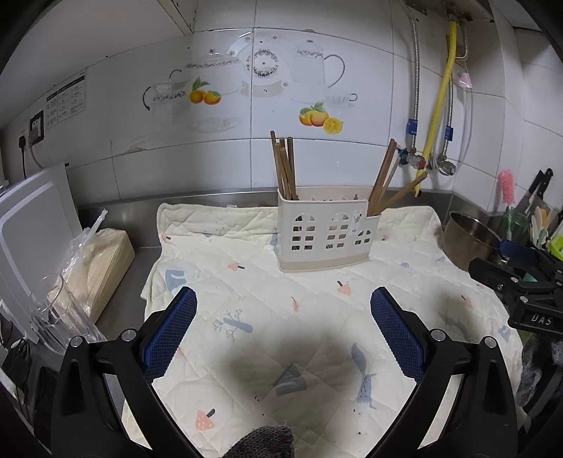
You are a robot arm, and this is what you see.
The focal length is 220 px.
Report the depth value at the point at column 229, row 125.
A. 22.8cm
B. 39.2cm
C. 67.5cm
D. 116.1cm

B

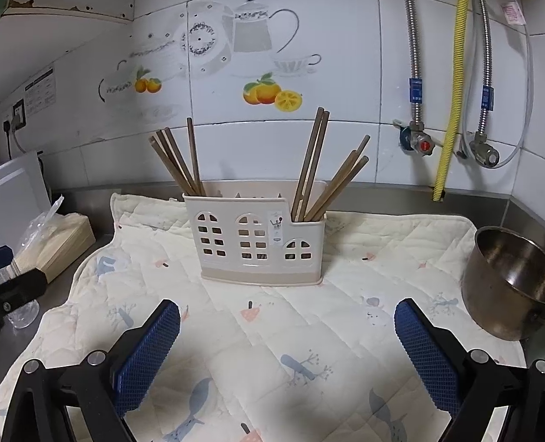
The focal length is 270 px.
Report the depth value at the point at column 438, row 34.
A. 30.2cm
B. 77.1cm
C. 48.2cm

A

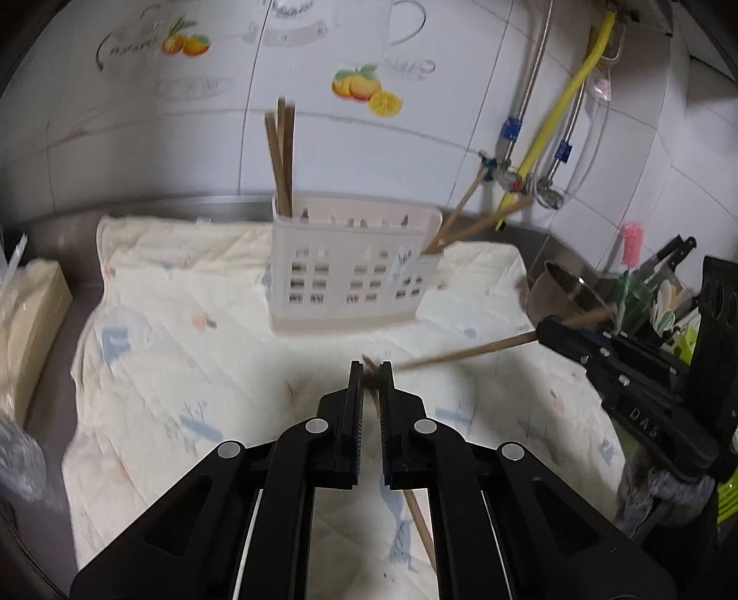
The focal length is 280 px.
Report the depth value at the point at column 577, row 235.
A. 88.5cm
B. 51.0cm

B

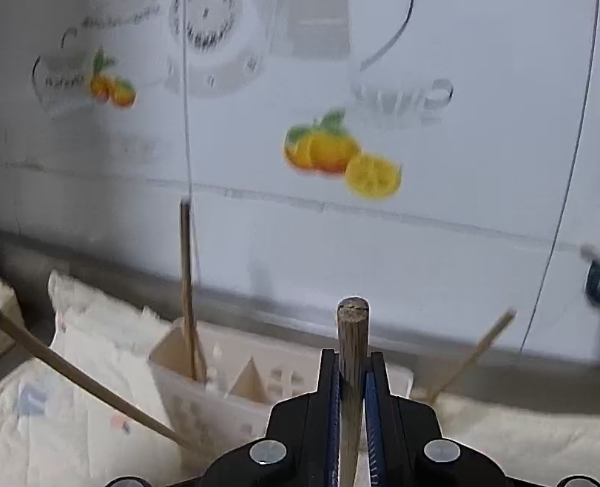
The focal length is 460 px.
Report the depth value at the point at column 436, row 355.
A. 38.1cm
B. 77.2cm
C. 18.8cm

A

